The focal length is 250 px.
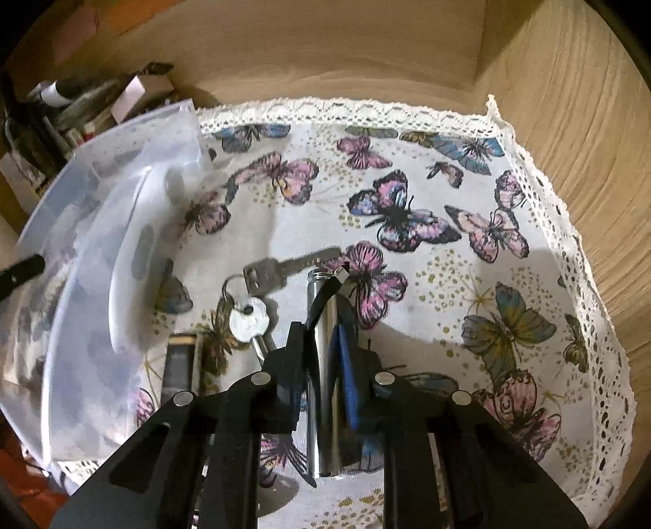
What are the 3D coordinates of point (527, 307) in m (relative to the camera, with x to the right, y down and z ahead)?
(0.138, 0.025, 0.123)

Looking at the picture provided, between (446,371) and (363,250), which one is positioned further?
(363,250)

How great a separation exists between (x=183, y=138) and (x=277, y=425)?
0.701 feet

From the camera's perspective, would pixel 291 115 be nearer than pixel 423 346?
No

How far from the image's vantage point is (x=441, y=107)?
264 millimetres

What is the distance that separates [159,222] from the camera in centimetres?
15.1

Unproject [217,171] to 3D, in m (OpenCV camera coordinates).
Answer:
(-0.093, -0.090, 0.203)

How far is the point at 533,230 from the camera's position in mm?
152

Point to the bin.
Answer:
[101, 243]

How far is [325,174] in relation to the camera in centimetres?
19.3

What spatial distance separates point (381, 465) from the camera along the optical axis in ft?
0.288

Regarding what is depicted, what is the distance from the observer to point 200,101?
279 mm

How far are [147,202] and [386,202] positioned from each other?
0.172 meters

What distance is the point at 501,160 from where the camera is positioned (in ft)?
0.618

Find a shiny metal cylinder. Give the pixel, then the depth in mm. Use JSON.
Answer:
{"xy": [323, 366], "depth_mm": 101}

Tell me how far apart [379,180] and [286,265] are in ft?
0.337

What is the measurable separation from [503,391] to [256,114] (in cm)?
32.3

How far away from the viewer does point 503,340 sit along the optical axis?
0.375 ft

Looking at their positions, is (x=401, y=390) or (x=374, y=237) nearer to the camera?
(x=401, y=390)

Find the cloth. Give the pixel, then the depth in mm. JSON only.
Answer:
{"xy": [447, 227], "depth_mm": 160}
